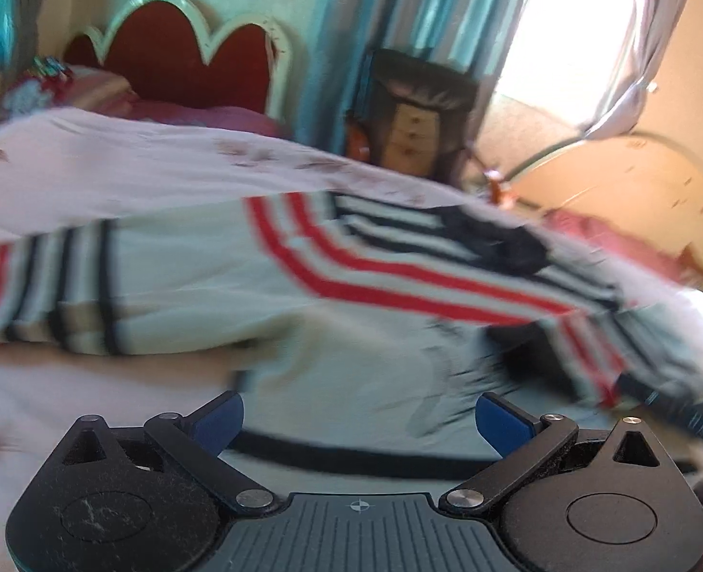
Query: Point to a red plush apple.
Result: I can't answer that: there isn't a red plush apple in the photo.
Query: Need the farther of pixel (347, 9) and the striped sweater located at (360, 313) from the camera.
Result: Looks like pixel (347, 9).
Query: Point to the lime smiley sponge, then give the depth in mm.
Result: This photo doesn't show any lime smiley sponge.
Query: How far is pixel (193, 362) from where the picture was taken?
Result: Roughly 194 mm.
